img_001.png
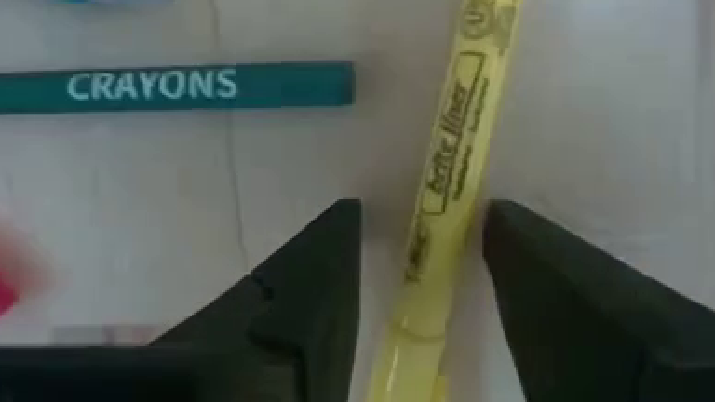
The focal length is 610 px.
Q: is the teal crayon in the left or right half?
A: left
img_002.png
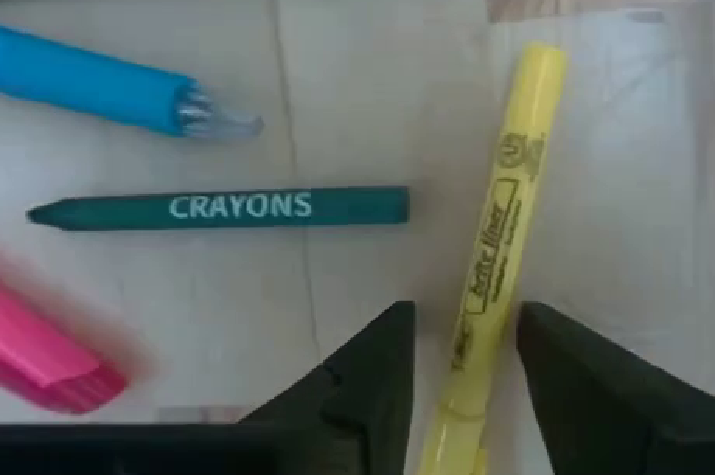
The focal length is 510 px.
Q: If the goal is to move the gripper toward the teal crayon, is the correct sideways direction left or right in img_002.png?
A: left
